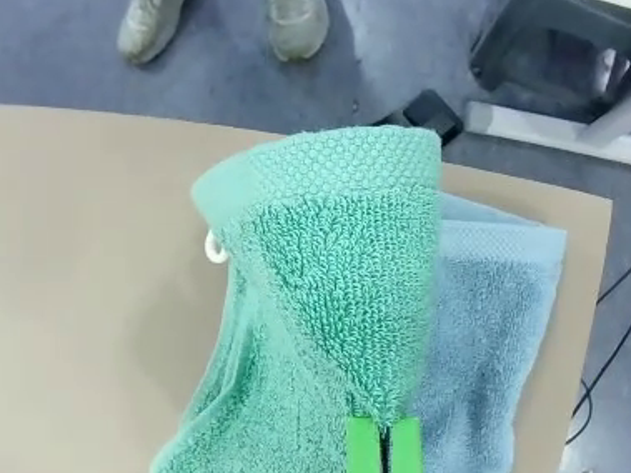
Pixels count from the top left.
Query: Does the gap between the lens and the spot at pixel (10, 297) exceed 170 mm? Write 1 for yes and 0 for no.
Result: 1
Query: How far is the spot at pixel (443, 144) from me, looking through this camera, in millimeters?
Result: 1179 mm.
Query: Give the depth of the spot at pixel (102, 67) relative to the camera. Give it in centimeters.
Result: 129.7 cm.
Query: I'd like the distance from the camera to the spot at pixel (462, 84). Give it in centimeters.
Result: 119.0 cm.
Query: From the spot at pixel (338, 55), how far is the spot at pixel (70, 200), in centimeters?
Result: 95.5 cm.
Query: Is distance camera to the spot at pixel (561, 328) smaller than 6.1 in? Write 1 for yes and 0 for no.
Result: 0
